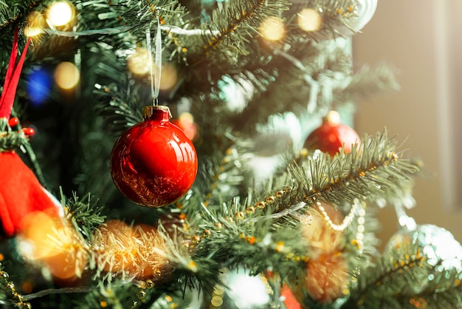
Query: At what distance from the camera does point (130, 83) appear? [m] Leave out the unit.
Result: 0.555
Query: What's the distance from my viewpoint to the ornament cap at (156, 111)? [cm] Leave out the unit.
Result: 44.8
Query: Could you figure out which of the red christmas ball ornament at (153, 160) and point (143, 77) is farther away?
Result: point (143, 77)
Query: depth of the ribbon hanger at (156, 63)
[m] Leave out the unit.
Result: 0.449
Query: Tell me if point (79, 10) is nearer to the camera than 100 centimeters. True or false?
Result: true
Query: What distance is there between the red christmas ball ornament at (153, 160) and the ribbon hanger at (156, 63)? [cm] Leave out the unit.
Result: 6.9
